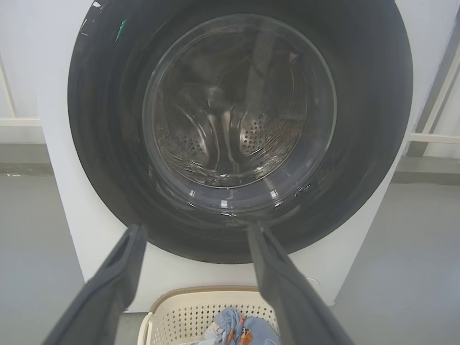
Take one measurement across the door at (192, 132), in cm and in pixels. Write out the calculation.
Real size ≈ 47.1 cm
Edges: (72, 132), (404, 132)
Size in the image = 404 - 72 = 332 px
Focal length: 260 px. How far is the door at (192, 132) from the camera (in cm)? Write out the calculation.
Depth = focal length × real size / size in the image = 260 × 47.1 / 332 = 36.9 cm
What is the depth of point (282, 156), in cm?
47.7
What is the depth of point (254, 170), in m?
0.494
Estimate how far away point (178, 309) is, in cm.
53.4
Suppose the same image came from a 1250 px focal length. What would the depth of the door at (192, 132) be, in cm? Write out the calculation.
Depth = focal length × real size / size in the image = 1250 × 47.1 / 332 = 177.3 cm
